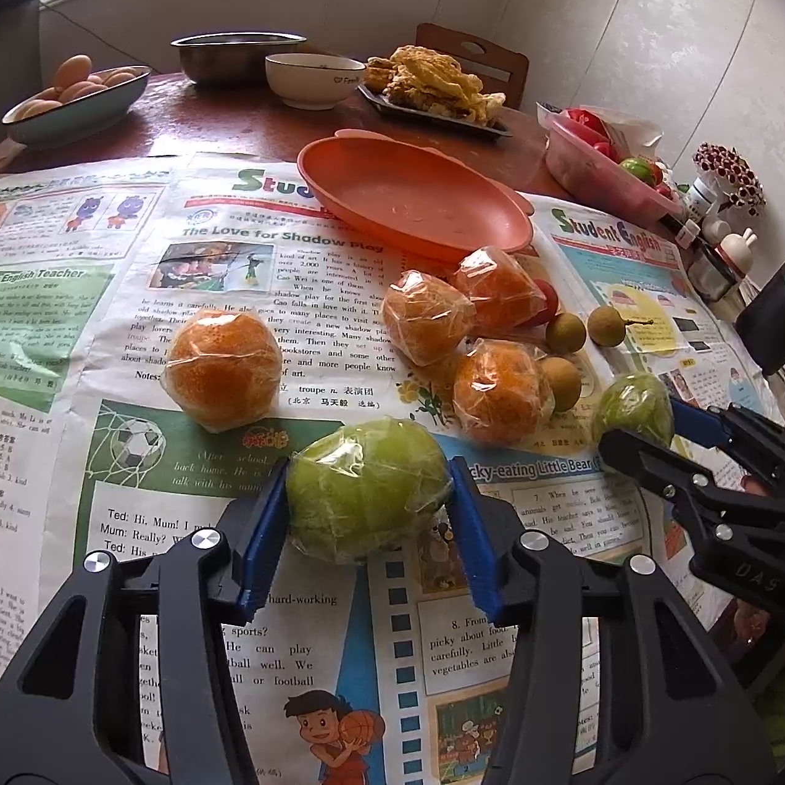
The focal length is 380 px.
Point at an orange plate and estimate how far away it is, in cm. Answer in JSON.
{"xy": [415, 198], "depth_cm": 25.0}
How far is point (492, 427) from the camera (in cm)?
13.4
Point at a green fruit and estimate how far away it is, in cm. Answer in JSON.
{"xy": [363, 488], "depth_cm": 9.3}
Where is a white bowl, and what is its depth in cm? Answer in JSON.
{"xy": [308, 81], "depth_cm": 30.1}
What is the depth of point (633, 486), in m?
0.157
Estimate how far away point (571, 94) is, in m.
0.793
